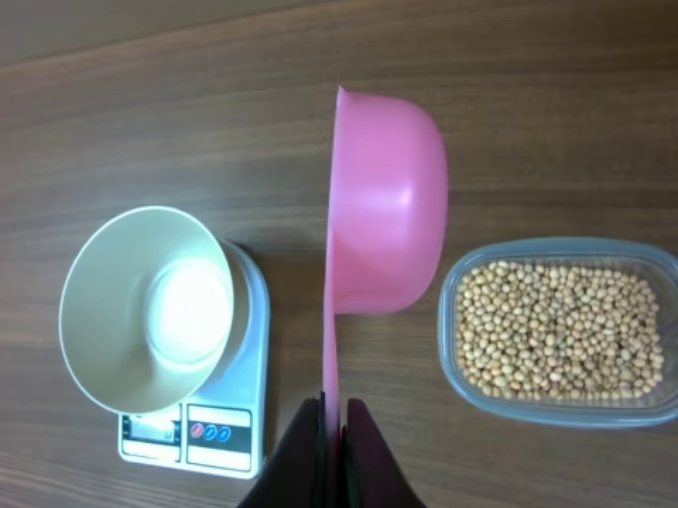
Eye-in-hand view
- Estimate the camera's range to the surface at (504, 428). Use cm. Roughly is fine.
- About 36 cm
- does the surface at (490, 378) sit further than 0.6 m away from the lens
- No
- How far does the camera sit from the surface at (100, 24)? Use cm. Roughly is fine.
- About 54 cm
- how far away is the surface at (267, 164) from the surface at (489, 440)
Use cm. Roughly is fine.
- About 33 cm
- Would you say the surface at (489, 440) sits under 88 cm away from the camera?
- Yes
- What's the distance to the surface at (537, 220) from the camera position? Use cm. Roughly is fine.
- About 39 cm
